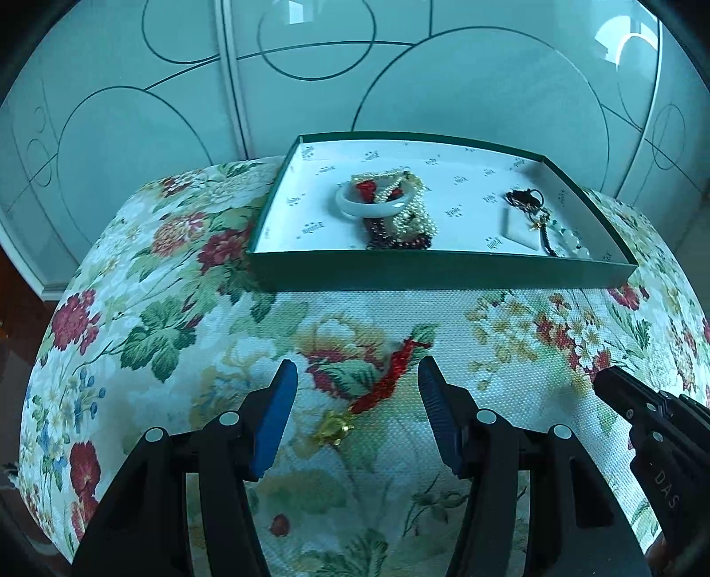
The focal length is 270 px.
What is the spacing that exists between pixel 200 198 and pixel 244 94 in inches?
6.53

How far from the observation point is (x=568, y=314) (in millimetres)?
162

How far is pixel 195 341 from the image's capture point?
0.152 meters

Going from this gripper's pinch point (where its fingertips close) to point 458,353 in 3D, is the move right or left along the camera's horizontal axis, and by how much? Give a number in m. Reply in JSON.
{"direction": "right", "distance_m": 0.058}

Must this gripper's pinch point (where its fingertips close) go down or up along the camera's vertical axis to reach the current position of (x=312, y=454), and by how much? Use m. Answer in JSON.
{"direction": "down", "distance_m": 0.041}

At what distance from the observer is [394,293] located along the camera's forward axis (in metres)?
0.174

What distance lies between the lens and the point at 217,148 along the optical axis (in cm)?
33.7

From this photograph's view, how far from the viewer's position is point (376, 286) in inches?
6.71

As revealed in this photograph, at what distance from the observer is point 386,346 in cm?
15.1

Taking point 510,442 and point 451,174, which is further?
point 451,174

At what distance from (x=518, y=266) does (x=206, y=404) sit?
8.19 inches

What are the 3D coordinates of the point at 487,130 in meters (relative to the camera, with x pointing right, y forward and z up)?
(0.190, 0.311, 0.243)

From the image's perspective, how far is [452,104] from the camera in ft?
0.944

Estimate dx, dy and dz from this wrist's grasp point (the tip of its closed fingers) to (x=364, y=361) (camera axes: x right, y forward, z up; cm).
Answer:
(0.4, 1.5, 0.0)

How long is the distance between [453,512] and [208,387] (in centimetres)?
14.7

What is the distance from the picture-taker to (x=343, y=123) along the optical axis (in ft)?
1.055

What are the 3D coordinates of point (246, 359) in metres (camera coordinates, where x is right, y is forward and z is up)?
(-0.064, 0.145, -0.036)

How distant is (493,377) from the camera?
0.451ft

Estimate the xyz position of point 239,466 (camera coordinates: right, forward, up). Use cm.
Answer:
(-3.4, 6.1, -4.8)

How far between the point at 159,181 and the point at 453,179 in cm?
41.5

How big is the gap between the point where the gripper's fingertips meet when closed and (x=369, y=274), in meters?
0.057

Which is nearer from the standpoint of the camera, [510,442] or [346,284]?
[510,442]

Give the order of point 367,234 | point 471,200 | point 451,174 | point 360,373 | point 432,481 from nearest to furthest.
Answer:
point 432,481 < point 360,373 < point 367,234 < point 471,200 < point 451,174

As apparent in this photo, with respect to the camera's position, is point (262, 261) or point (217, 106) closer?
point (262, 261)

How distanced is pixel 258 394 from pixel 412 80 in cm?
37.8

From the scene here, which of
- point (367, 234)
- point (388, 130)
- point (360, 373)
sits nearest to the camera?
point (360, 373)

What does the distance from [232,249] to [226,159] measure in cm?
25.7
